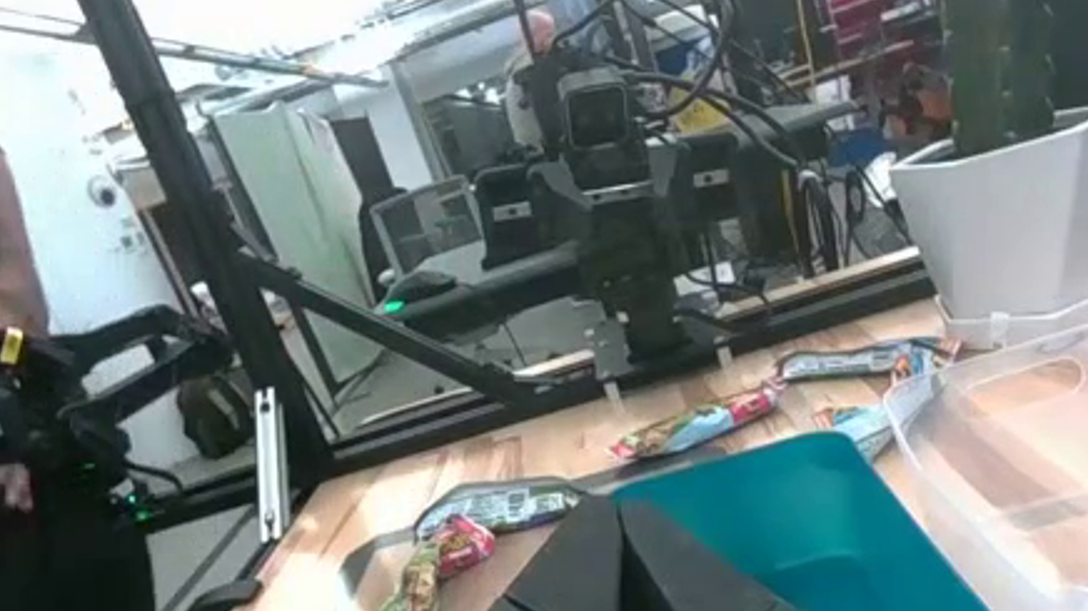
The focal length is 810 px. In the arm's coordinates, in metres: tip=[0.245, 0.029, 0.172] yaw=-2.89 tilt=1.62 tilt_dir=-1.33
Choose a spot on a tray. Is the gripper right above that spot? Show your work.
Tray: at (809, 562)
Spot straight below the gripper: below the picture
Gap right in the picture ≈ 0.077 m
Gap up in the picture ≈ 0.275 m
Picture right, in the arm's axes = (cos(yaw), sin(yaw)) = (cos(-2.89), sin(-2.89)) = (-0.969, -0.249)
Picture up, in the arm's axes = (-sin(yaw), cos(yaw)) = (0.249, -0.969)
Move = gap right × picture right + gap up × picture up = 0.077 × (-0.969, -0.249) + 0.275 × (0.249, -0.969) = (-0.006, -0.286) m
Goal = tip + move = (0.245, 0.029) + (-0.006, -0.286) = (0.239, -0.257) m
Length of the move = √((-0.006)² + (-0.286)²) = 0.286 m
Lined up (within 0.02 m)? 0.286 ≥ 0.02, so no
